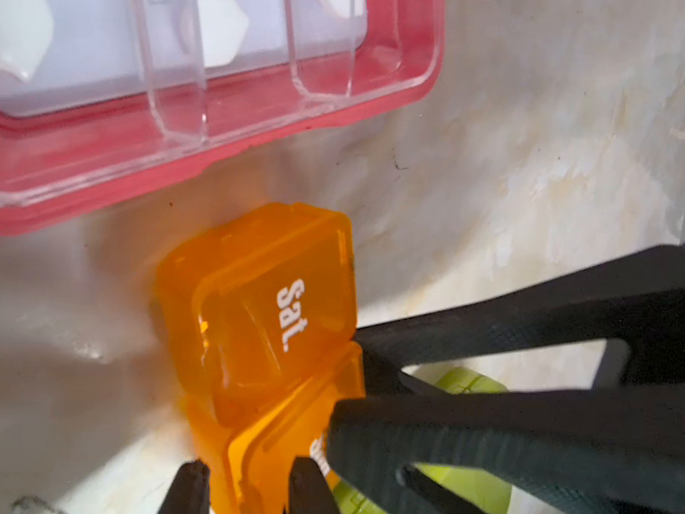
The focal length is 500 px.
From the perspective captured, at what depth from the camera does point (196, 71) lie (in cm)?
8.6

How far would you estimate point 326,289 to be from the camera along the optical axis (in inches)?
4.34

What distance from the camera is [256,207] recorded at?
0.115m

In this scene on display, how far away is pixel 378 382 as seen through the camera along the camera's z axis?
0.132 meters

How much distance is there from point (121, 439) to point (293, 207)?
0.059m

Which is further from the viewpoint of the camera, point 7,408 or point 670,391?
point 670,391

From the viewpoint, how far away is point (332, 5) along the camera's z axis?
10.8 cm

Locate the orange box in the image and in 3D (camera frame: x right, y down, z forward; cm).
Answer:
(257, 308), at (-1.7, 0.9, 9.6)

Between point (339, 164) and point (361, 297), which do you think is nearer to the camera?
point (339, 164)

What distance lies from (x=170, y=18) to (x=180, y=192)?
32 mm

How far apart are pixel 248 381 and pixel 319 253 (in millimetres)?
28

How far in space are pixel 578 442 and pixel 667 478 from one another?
0.038ft

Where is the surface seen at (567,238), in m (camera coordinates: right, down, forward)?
(0.111, -0.010, 0.288)

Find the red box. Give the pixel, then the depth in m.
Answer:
[18,210], 0.059 m

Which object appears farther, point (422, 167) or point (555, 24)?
point (555, 24)

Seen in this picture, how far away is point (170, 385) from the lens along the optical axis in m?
0.107

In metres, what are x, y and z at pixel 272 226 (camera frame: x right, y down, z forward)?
(-0.016, -0.006, 0.106)

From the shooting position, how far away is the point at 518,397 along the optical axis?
103mm

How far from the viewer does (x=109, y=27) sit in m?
0.073
